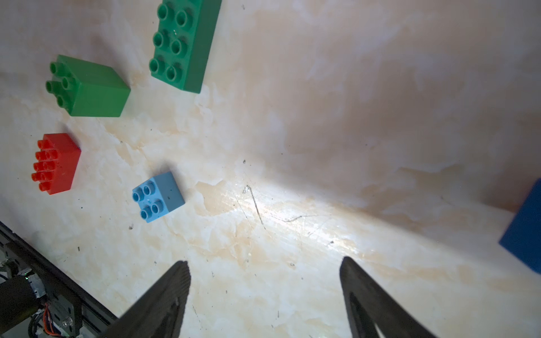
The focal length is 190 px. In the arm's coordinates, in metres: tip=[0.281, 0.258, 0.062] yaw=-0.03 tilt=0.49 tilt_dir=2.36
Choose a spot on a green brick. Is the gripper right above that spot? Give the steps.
Green brick: at (91, 92)
Where the gripper would land: (290, 226)
Offset right in the picture: about -0.156 m
Offset up in the picture: about 0.094 m
Picture right, in the arm's axes = (cos(yaw), sin(yaw)) = (cos(-0.03), sin(-0.03)) = (1.000, -0.030)
Picture up, in the arm's axes = (-sin(yaw), cos(yaw)) = (0.030, 1.000)
Move = offset right * picture right + offset up * picture up = -0.156 * (1.000, -0.030) + 0.094 * (0.030, 1.000) = (-0.153, 0.099) m
Goal = tip + move = (0.281, 0.258) + (-0.153, 0.099) = (0.128, 0.357) m
Length of the move = sqrt((-0.153)^2 + 0.099^2) = 0.182 m
Lined up (within 0.02 m)? 0.182 >= 0.02, so no
